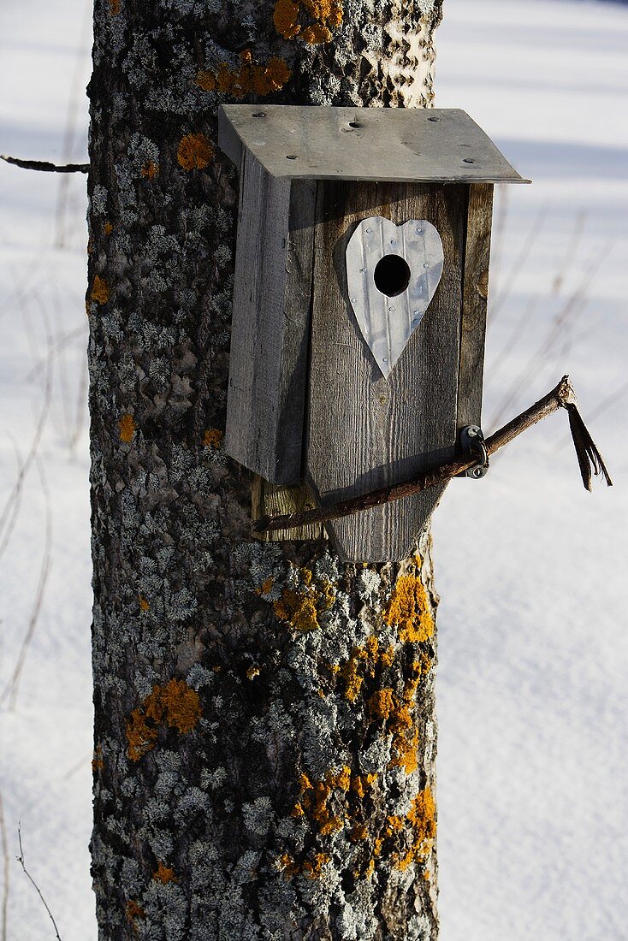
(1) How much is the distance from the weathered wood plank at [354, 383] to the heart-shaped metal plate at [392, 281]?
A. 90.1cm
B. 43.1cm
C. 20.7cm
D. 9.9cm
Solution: D. 9.9cm
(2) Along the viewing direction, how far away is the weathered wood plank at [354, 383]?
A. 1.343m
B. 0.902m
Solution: A. 1.343m
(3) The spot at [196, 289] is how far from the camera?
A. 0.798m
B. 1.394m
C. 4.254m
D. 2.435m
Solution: B. 1.394m
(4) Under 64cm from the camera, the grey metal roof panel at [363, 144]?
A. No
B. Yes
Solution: A. No
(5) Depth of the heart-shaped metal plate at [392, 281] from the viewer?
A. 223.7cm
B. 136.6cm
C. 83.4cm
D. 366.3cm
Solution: B. 136.6cm
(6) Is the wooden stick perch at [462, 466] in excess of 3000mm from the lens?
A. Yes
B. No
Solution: B. No
